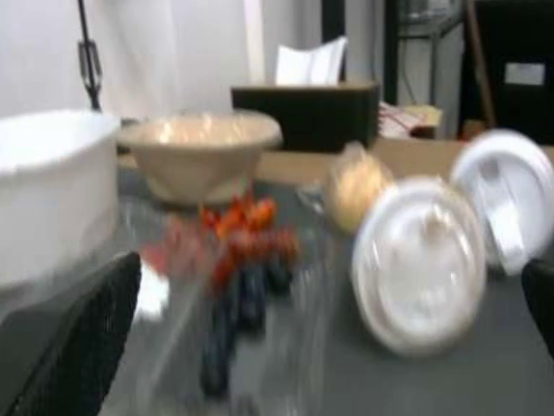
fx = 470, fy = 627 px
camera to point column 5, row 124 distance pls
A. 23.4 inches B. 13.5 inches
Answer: A
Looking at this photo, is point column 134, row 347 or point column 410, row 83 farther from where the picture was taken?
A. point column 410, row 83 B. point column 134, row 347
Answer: A
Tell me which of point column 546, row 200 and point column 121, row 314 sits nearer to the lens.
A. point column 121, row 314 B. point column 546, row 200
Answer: A
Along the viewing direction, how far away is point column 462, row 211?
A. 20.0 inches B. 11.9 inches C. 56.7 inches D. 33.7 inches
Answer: B
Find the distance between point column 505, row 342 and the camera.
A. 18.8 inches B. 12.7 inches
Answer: B
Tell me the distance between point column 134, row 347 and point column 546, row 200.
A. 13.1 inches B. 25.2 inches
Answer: A
